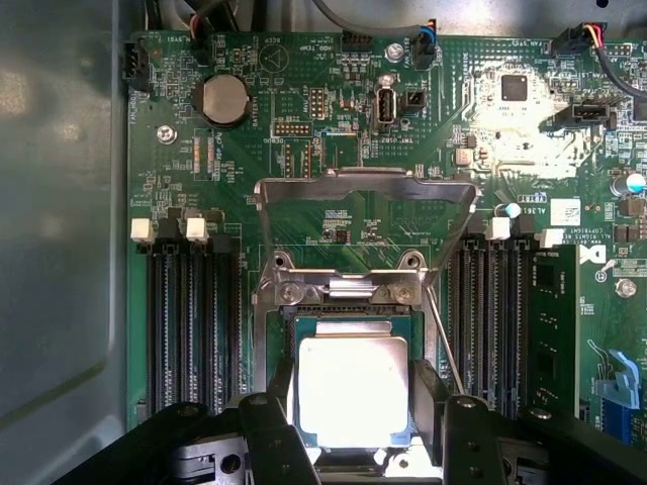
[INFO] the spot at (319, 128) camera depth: 0.167 m
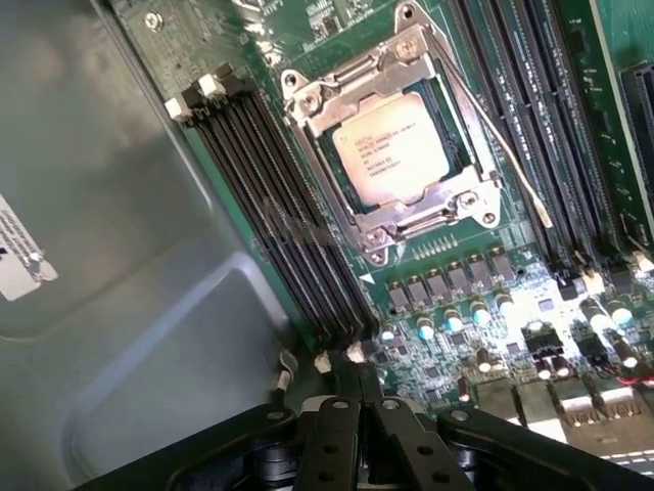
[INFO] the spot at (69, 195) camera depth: 0.137 m
